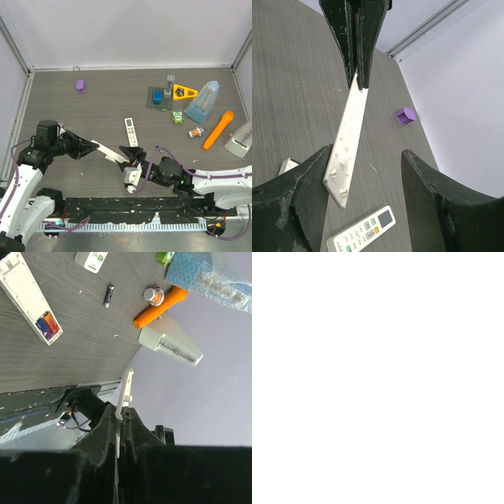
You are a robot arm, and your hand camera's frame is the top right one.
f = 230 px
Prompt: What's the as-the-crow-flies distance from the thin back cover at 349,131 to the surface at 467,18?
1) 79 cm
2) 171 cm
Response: 1)

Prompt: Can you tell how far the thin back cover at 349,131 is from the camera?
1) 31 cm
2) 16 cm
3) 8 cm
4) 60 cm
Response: 2)

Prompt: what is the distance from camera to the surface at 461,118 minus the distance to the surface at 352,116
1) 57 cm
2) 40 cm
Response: 1)

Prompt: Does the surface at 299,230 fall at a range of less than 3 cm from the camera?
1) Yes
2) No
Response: 2)

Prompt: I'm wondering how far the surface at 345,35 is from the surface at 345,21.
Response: 1 cm

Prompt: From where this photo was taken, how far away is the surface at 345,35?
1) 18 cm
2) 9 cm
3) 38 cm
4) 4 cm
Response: 1)

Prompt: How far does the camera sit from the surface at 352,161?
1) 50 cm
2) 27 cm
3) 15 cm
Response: 3)

